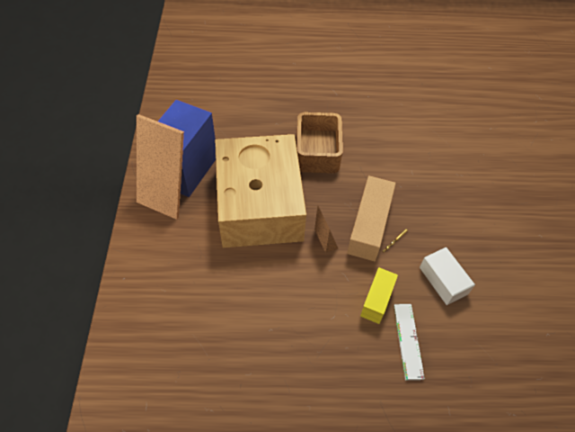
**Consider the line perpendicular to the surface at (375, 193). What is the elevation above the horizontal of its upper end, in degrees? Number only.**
90

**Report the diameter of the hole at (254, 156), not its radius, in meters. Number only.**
0.05

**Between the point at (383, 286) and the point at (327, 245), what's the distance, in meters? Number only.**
0.10

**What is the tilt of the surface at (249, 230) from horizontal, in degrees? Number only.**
90

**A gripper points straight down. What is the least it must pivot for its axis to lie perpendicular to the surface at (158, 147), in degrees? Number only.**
69

